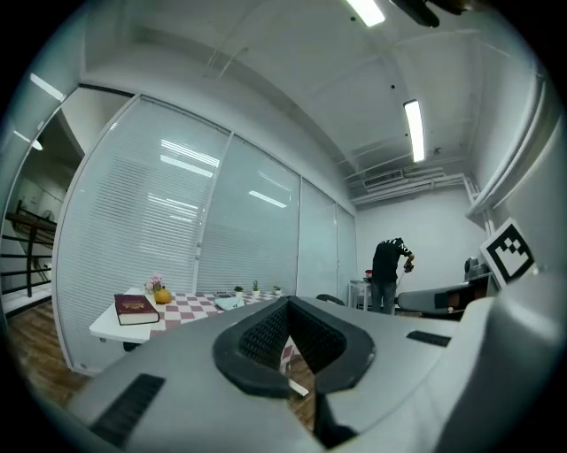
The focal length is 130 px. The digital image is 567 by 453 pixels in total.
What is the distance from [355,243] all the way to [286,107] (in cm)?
324.9

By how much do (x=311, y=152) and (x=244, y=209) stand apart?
5.850 ft

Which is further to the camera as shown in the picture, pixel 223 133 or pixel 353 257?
pixel 353 257

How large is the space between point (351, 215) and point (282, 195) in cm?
227.8

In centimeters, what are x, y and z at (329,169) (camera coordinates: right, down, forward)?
(91.5, -125.0, 263.4)

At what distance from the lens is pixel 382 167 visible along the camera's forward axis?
2604 mm

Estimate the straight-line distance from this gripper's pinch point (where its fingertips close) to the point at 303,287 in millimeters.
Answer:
1665

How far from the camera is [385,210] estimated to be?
112.79 inches

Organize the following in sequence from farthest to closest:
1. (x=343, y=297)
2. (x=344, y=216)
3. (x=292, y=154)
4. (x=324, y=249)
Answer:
(x=344, y=216) → (x=343, y=297) → (x=324, y=249) → (x=292, y=154)

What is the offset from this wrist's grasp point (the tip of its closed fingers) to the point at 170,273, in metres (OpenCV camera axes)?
(-0.824, 0.271, 0.640)

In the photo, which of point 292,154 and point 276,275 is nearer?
point 276,275

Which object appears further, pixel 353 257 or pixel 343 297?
pixel 353 257

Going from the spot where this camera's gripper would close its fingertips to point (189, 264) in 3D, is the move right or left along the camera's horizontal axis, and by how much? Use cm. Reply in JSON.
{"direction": "left", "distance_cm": 72.6}

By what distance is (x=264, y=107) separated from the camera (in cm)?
159.6

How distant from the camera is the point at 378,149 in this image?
2215 millimetres

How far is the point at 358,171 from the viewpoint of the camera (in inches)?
111.33

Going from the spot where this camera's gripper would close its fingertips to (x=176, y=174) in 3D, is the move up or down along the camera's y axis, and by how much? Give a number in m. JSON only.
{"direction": "up", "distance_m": 0.481}

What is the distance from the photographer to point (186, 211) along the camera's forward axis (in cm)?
89.0

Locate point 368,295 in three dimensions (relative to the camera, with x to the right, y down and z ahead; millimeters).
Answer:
(1407, 1149, 1948)

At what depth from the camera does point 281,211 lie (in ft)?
5.11

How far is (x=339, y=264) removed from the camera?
2.36 m

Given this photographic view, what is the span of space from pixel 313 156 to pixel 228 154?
1.64 meters

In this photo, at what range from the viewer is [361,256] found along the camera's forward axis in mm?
3033

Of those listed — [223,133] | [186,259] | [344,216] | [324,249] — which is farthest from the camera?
[344,216]

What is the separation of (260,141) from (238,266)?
145.9cm

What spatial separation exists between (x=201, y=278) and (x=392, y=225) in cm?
366.6

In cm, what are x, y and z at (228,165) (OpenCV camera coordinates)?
(-56.0, -60.7, 117.4)
